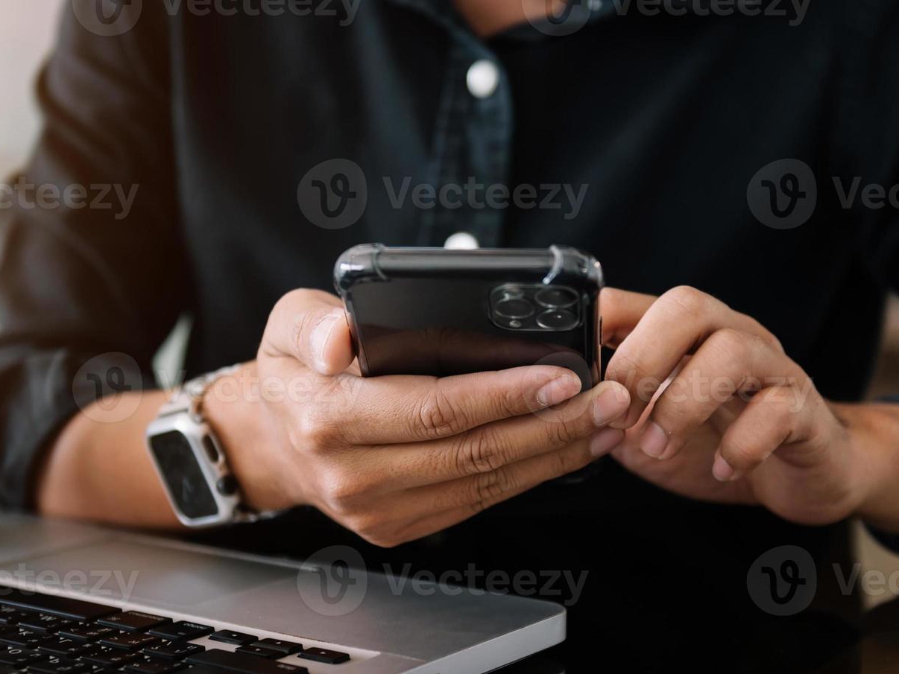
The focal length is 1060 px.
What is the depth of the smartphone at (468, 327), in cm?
41.7
